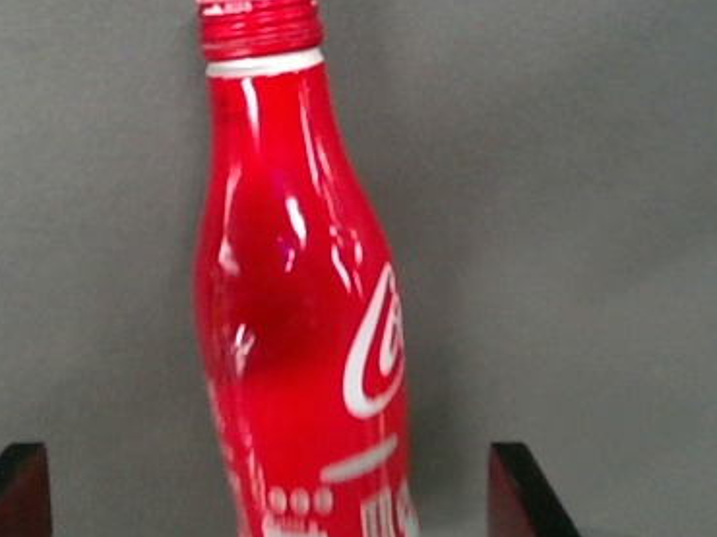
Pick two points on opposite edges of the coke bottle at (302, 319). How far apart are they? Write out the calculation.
Physical size: about 4.7 cm
Opposite edges: (198, 334), (397, 306)
Size in the image = sqrt((397 - 198)^2 + (334 - 306)^2) = 201 px
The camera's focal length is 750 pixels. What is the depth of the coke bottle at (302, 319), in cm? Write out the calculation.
Distance = focal length * physical size / size in the image = 750 * 4.7 / 201 = 17.5 cm
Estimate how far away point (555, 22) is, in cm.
19.5
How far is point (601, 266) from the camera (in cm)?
21.5
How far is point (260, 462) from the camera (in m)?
0.173
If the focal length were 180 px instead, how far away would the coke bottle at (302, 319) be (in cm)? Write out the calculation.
Distance = focal length * physical size / size in the image = 180 * 4.7 / 201 = 4.2 cm
